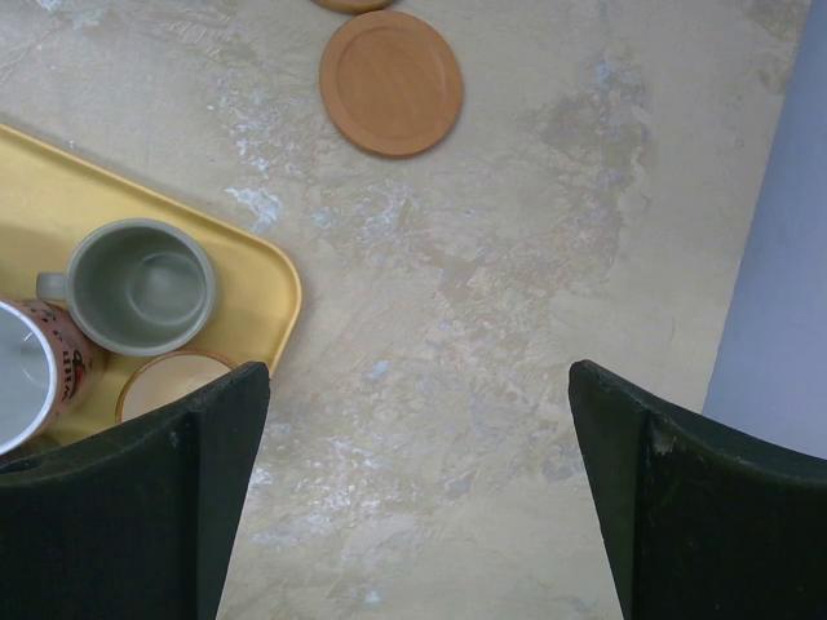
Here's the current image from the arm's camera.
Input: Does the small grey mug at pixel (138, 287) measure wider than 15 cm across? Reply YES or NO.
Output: NO
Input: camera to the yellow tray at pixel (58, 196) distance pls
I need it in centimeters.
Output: 27.8
